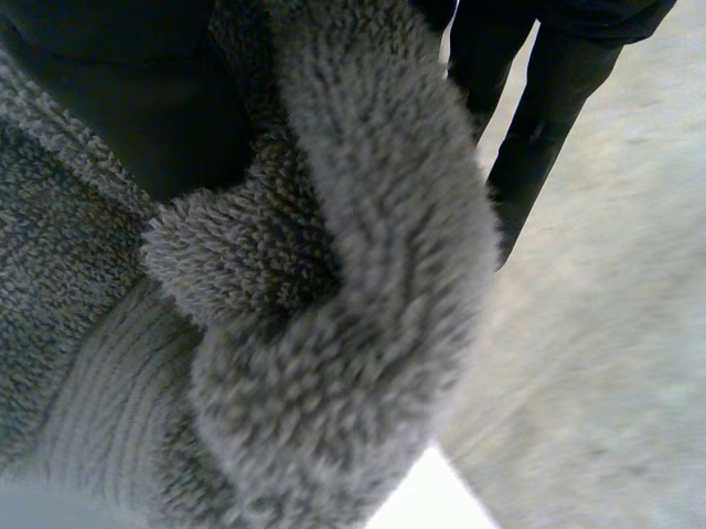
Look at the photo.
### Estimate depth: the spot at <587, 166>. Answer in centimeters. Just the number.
60.7

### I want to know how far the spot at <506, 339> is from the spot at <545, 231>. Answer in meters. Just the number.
0.160

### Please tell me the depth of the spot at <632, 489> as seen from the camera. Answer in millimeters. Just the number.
471

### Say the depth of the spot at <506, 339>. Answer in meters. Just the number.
0.587

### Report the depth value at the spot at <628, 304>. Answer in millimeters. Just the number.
532

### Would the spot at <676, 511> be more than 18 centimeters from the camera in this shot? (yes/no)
yes

